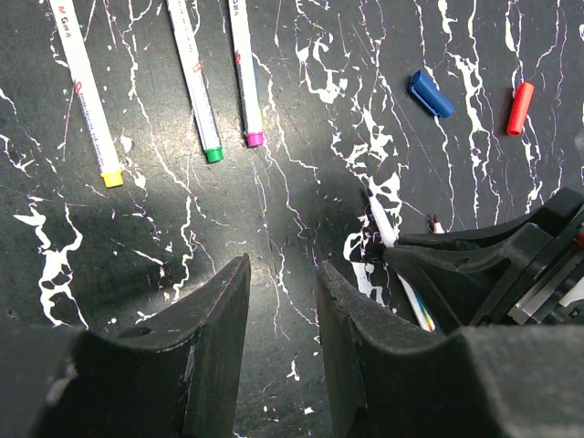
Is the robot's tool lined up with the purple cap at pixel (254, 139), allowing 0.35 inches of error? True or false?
false
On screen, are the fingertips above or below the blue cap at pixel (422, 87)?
below
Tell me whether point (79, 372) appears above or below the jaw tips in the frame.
below
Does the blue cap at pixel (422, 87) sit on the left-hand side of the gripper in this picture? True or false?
false
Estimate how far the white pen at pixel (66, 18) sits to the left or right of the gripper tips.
left: 4.3 inches
